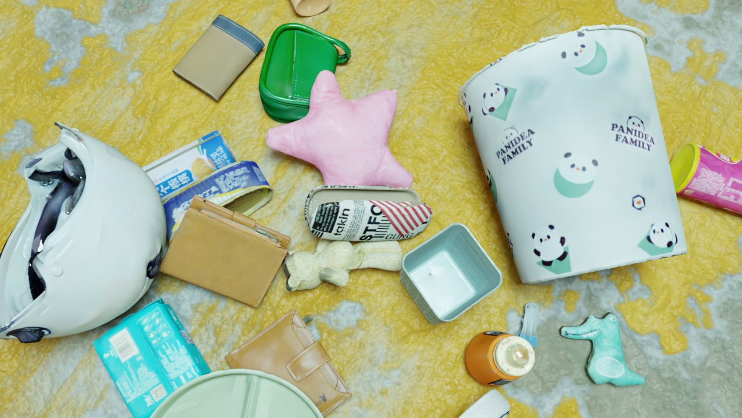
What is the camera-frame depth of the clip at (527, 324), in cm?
68.4
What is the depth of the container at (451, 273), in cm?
65.1
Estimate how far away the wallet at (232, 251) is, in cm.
65.7
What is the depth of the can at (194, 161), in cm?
71.8
